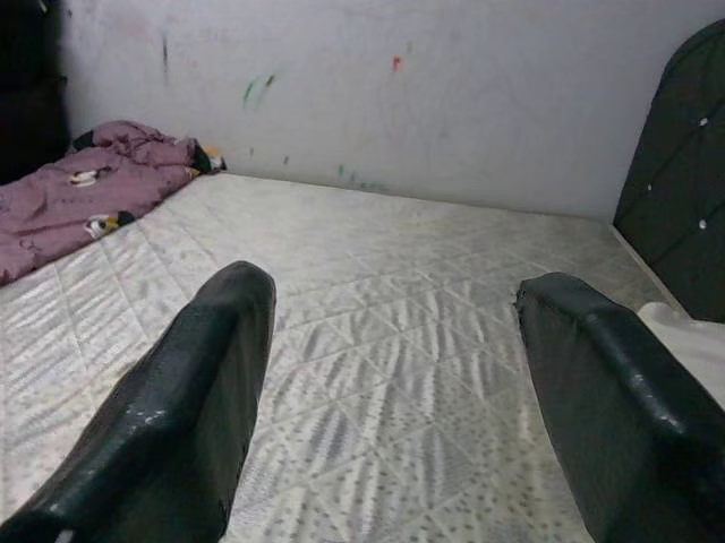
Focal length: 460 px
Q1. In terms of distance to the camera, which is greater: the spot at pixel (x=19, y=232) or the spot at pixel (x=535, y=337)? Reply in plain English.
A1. I think the spot at pixel (x=19, y=232).

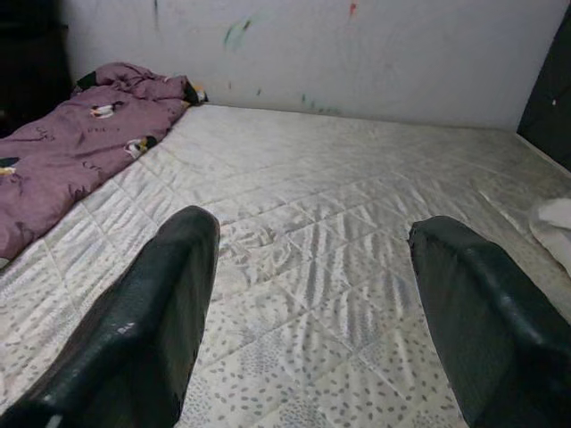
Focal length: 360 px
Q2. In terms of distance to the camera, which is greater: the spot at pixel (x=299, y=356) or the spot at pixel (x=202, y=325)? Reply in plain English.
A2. I think the spot at pixel (x=299, y=356).

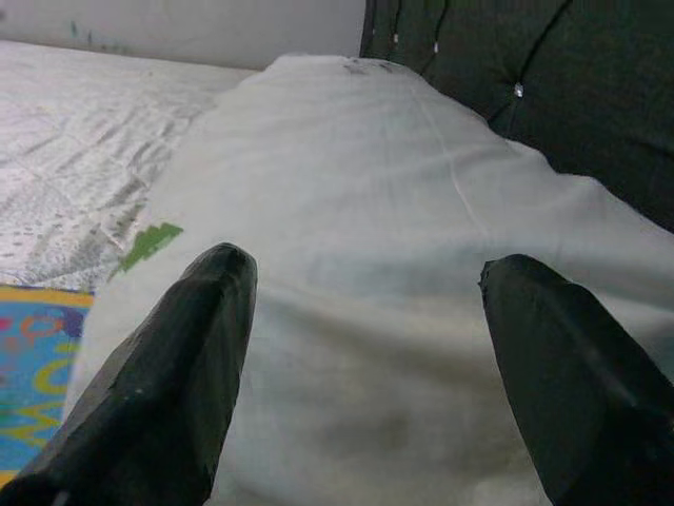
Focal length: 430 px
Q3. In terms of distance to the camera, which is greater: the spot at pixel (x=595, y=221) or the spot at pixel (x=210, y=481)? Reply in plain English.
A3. I think the spot at pixel (x=595, y=221).

